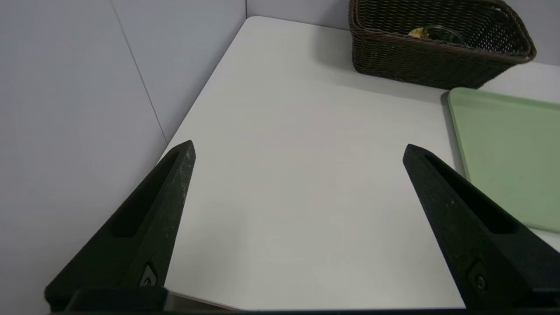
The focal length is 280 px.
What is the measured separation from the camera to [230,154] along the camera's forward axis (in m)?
0.408

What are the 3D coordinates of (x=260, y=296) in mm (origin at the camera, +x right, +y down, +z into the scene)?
(-20, 143, 293)

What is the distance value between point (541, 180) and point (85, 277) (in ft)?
1.753

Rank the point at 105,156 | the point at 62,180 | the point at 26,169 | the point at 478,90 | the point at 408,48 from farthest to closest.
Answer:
the point at 478,90, the point at 408,48, the point at 105,156, the point at 62,180, the point at 26,169

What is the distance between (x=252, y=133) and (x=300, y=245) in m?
0.187

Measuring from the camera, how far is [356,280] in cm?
30.6

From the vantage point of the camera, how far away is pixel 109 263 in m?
0.066

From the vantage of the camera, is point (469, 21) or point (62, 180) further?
point (469, 21)

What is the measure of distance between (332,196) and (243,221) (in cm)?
11.9

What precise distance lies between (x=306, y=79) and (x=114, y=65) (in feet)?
1.073

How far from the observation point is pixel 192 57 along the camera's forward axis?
45.6cm

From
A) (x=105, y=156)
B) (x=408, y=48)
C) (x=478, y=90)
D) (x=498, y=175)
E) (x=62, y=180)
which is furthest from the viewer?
(x=478, y=90)

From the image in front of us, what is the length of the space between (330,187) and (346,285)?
0.409 feet

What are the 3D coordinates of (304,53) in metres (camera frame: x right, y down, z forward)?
(0.051, -0.218, 0.577)

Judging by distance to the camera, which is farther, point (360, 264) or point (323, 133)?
point (323, 133)

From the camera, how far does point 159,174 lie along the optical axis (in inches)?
3.86

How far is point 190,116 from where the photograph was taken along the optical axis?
0.451m

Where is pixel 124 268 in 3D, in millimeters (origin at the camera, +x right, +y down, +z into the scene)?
(-36, 25, 65)

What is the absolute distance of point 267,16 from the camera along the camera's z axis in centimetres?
65.8

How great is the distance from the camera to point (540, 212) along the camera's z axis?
36.4 cm

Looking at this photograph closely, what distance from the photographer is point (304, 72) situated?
53.5 centimetres

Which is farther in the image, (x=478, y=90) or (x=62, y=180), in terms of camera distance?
(x=478, y=90)

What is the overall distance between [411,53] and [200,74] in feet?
1.188
